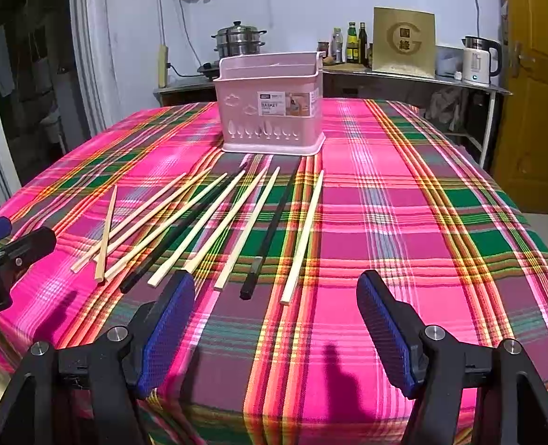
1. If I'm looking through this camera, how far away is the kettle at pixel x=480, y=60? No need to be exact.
Around 91 centimeters.
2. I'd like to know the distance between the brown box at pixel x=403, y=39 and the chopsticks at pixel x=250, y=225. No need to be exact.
Around 122 centimeters.
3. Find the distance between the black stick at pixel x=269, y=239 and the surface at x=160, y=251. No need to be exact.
Around 10 centimeters.
